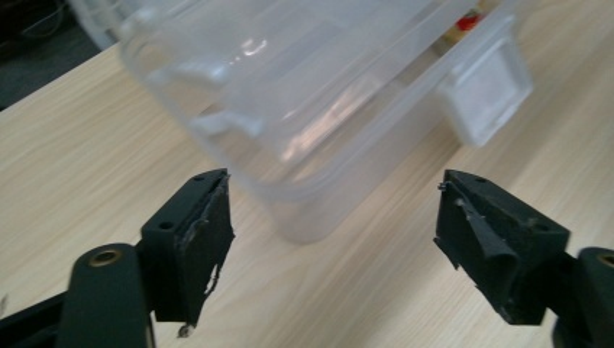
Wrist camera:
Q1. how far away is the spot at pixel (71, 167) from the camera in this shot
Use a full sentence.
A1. The distance from the camera to the spot at pixel (71, 167) is 29.6 cm.

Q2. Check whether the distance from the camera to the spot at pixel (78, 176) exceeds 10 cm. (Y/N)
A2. Y

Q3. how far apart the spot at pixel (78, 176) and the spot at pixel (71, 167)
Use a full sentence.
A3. The actual distance between the spot at pixel (78, 176) and the spot at pixel (71, 167) is close to 1.5 cm.

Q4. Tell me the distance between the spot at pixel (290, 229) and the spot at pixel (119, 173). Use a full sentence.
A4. As the crow flies, the spot at pixel (290, 229) to the spot at pixel (119, 173) is 17.0 cm.

